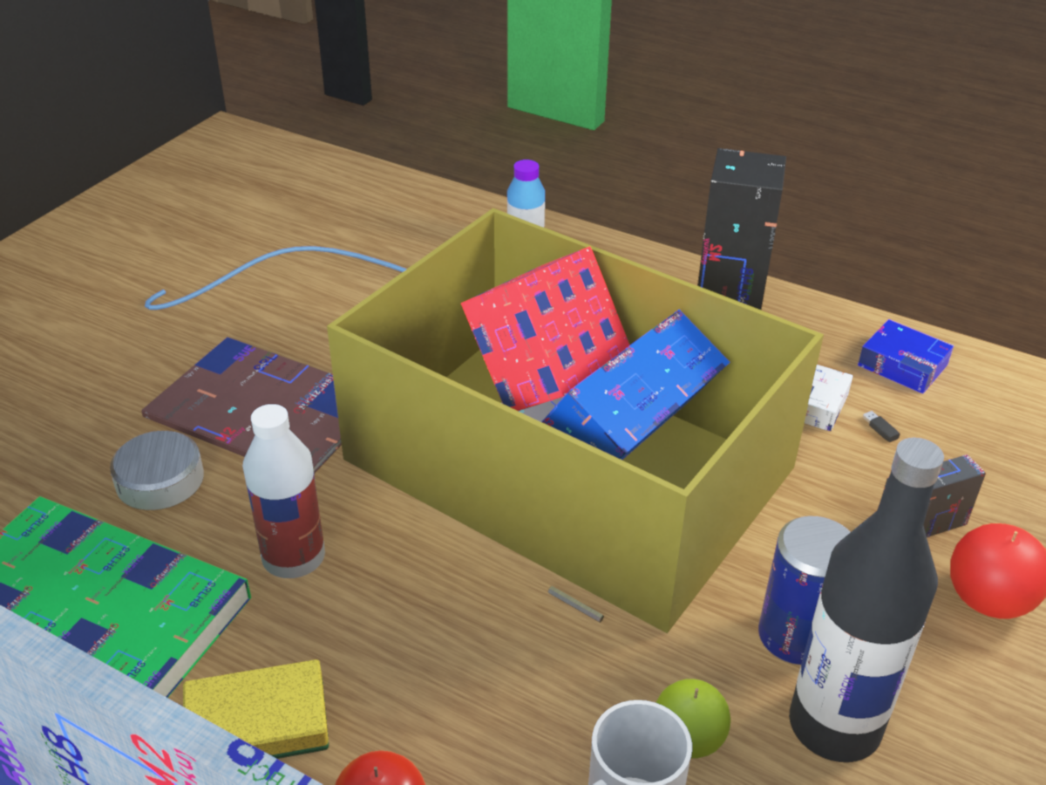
How far is the plug at (x=881, y=426) from me, looking through this camera?
A) 1.2 meters B) 2.3 meters
A)
How far from the camera would you say the box at (x=741, y=224) is?
A) 0.9 meters B) 2.5 meters C) 1.8 meters D) 1.2 meters
D)
Depth of the spot at (x=7, y=341) from the viewer?
A) 0.7 meters B) 1.3 meters
B)
Tell me the distance from the camera to the spot at (x=737, y=295).
A) 0.7 meters B) 1.3 meters
B)
How long would a straight line from the box at (x=741, y=224) to the spot at (x=394, y=661) be?
A) 1.1 meters B) 0.6 meters C) 2.1 meters D) 0.3 meters
B)
Roughly how far is the plug at (x=881, y=426) from the spot at (x=7, y=341) in the actual scene?
A) 1.9 meters B) 1.0 meters
B)
I'm wondering how far the spot at (x=186, y=625) is from the spot at (x=286, y=780).
A) 0.8 meters B) 0.5 meters
B)
how far away is the spot at (x=186, y=625) from the camera in this shot
A) 1.6 meters B) 1.0 meters C) 2.4 meters
B)
